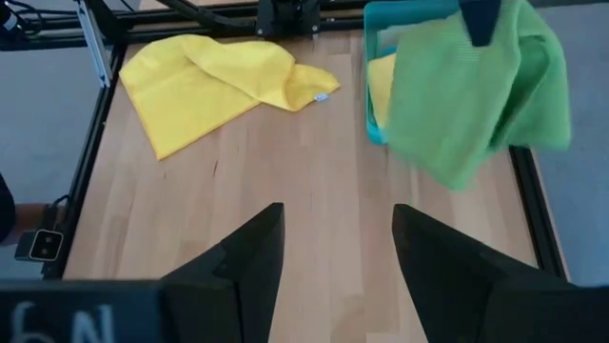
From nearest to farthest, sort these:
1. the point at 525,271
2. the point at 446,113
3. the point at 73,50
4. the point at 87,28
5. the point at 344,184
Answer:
the point at 525,271
the point at 446,113
the point at 344,184
the point at 87,28
the point at 73,50

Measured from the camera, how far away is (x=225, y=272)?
0.063 m

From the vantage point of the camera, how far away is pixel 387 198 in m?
0.483

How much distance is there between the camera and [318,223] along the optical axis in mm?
480

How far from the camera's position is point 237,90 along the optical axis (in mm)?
579

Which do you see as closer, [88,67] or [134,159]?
[134,159]

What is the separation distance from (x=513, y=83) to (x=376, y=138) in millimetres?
249

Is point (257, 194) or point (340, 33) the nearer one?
point (257, 194)

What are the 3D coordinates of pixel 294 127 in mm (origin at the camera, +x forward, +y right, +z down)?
(547, -13, -78)

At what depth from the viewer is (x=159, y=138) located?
56.0cm

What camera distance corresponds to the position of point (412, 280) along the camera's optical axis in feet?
0.269

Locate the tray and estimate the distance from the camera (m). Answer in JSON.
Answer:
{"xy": [370, 42], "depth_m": 0.546}

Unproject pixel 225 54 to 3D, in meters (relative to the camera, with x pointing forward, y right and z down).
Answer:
(0.579, -0.145, -0.219)

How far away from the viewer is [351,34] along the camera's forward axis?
611 mm

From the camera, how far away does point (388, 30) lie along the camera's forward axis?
55.6cm

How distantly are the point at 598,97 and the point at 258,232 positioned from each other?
1.690m

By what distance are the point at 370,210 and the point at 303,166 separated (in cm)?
13.1

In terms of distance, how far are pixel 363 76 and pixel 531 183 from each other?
12.80 inches
